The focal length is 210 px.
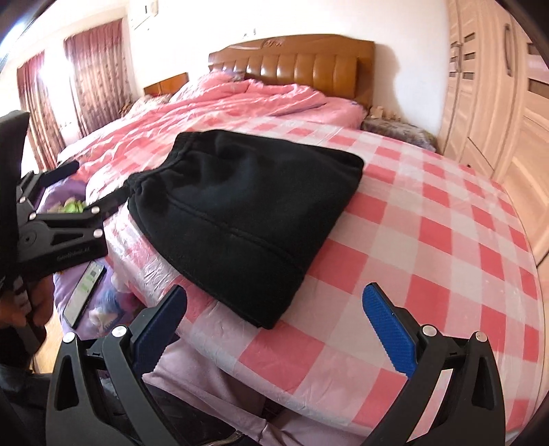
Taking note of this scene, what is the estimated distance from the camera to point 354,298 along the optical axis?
19.2 centimetres

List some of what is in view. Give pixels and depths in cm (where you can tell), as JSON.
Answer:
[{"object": "round tabletop", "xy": [446, 247], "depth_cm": 21.9}, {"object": "phone", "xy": [84, 292]}]

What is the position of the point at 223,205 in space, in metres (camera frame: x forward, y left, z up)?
(0.210, 0.053, 0.023)

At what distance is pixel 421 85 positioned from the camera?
3.564 ft

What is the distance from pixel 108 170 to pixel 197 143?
413 millimetres

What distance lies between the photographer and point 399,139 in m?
1.196

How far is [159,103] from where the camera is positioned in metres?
2.330

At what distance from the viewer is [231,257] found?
0.557 feet

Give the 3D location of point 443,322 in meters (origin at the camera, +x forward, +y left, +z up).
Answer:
(0.153, -0.176, -0.100)

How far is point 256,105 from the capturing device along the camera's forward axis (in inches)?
40.04

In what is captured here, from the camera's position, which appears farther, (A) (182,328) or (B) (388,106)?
(B) (388,106)

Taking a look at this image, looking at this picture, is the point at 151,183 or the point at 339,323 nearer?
the point at 339,323

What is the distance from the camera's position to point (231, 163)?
291 millimetres

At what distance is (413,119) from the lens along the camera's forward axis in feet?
4.318

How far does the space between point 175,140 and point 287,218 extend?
0.273 metres

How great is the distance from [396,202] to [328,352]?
0.796 feet

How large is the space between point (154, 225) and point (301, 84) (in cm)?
179.8

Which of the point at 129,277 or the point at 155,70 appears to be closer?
the point at 129,277
